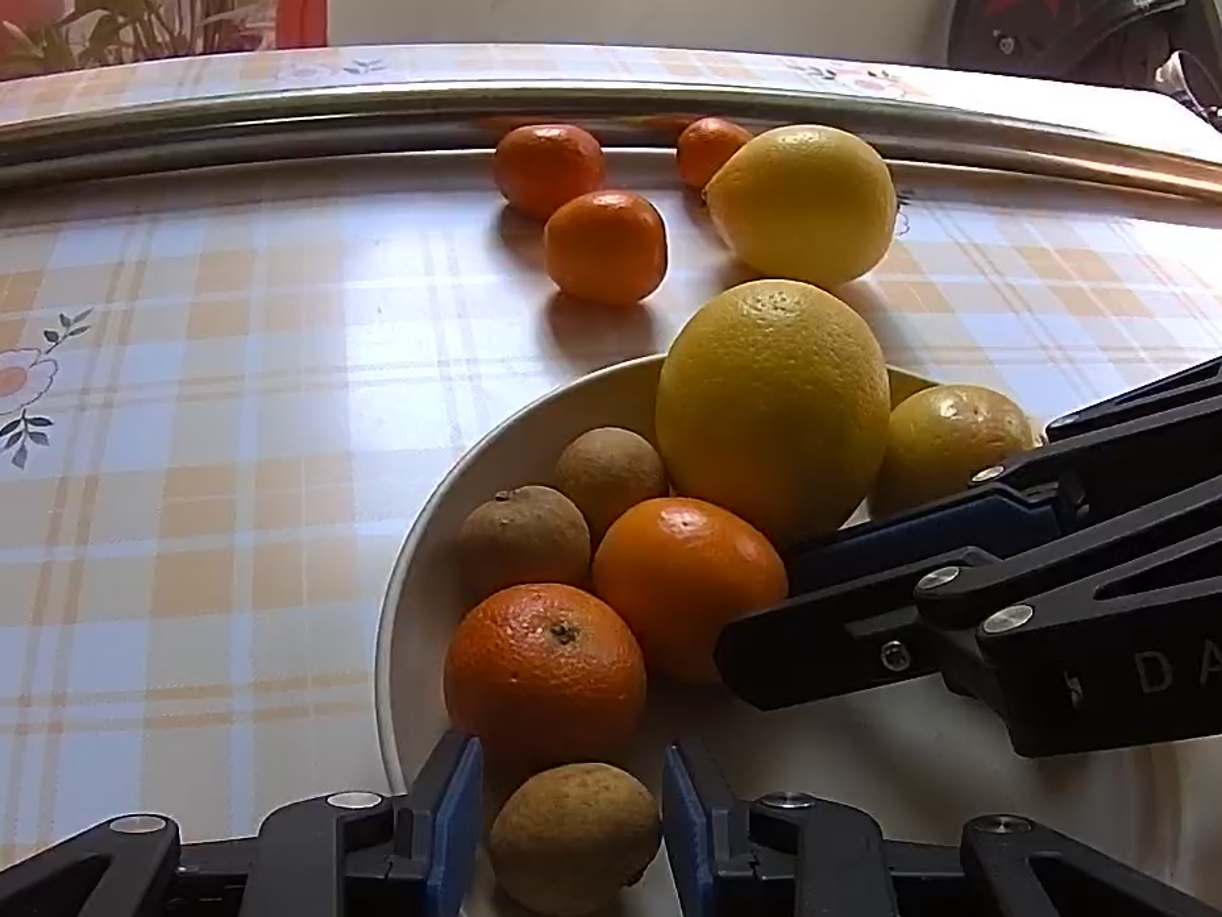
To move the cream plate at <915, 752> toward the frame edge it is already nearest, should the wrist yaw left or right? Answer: left
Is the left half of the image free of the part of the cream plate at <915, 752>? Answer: yes
